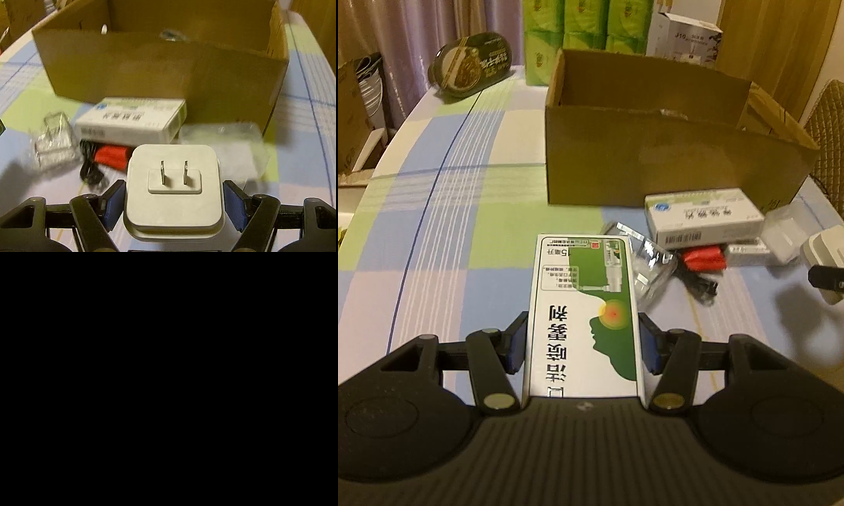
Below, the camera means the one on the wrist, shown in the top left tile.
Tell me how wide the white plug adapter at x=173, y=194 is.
50 millimetres
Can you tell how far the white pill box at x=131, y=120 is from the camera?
258 millimetres
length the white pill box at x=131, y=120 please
129 millimetres
